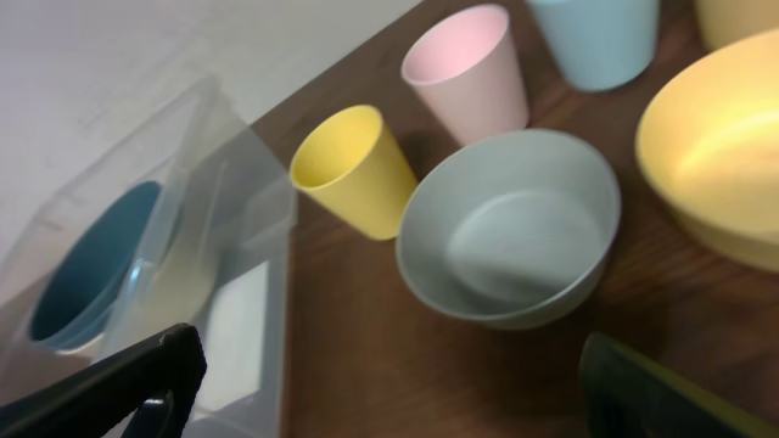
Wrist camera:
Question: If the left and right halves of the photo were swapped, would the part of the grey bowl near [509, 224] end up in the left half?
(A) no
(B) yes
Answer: B

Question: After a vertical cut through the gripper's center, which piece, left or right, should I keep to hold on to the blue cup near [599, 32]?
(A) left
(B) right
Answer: B

